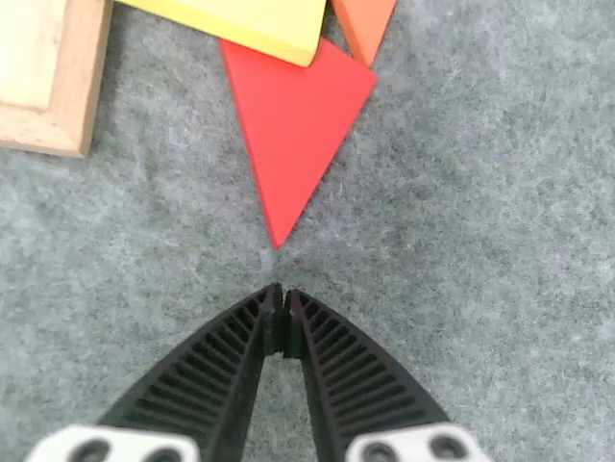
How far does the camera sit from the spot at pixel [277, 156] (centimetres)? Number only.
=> 13.1
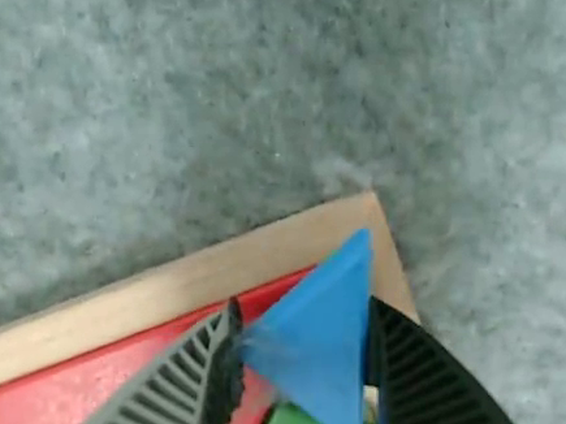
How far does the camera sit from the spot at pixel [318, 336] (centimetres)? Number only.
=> 10.7
